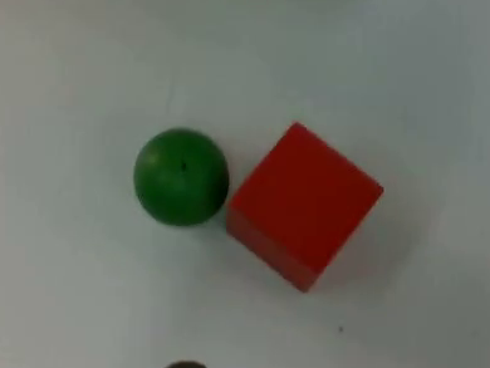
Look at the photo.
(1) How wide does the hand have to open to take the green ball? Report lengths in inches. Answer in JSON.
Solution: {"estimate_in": 1.7}
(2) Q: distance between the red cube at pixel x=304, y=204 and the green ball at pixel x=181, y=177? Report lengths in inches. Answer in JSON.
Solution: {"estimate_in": 2.2}
